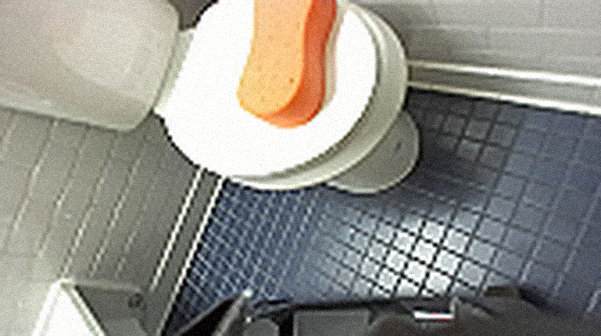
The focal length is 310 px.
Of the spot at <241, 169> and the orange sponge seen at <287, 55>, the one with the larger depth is the spot at <241, 169>.
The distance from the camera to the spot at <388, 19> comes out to 25.0in.
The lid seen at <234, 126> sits 21.9in from the camera.
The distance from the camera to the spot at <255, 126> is 20.7in.
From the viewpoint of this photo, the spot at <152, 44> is 29.0in away.
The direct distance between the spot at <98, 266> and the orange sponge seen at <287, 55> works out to 37.4in.
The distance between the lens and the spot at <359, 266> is 33.0in.
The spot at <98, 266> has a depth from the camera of 38.9in.
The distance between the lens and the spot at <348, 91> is 17.1in.
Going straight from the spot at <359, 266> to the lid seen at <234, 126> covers 20.5in.
